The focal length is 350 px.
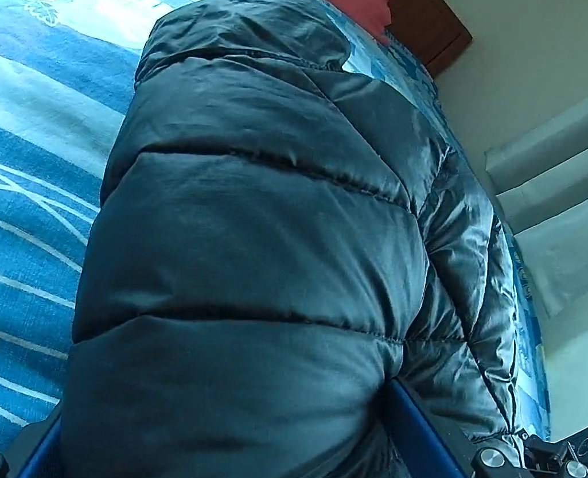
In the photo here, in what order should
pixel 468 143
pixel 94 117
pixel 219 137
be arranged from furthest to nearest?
1. pixel 468 143
2. pixel 94 117
3. pixel 219 137

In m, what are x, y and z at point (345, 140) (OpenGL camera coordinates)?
(0.017, 0.032, -0.112)

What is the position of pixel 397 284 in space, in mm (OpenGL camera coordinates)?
(34, -14, -112)

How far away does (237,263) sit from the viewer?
0.082 meters

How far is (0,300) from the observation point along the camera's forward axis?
95mm

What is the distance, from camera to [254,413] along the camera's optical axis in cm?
6.9

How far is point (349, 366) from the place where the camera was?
0.295ft

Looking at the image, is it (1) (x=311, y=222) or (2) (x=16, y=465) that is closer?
(2) (x=16, y=465)

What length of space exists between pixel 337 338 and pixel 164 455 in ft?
0.171

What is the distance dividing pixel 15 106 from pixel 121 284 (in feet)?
0.438

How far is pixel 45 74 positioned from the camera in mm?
145

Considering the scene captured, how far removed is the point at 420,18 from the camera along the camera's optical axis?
4.132ft

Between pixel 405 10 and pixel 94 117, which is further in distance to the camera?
pixel 405 10

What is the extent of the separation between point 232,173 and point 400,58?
1325mm

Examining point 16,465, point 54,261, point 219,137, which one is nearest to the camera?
point 16,465

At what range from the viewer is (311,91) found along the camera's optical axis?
11.9 cm

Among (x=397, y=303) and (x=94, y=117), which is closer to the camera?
(x=397, y=303)

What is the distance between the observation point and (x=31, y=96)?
13.5cm

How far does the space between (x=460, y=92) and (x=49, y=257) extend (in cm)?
158.8

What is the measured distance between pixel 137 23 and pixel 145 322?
20.5cm

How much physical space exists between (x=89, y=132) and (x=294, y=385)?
0.158 metres

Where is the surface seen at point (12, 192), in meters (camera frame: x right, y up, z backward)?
(-0.118, 0.025, -0.114)

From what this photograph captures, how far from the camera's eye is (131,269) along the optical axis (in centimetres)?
7.8
